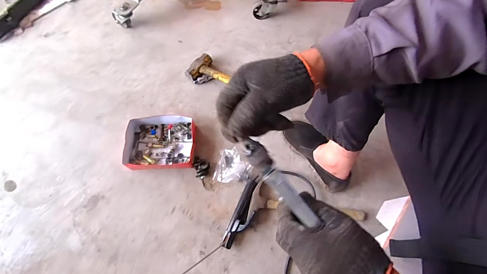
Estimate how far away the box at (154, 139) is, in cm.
76.8
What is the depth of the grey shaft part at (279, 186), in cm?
29.5
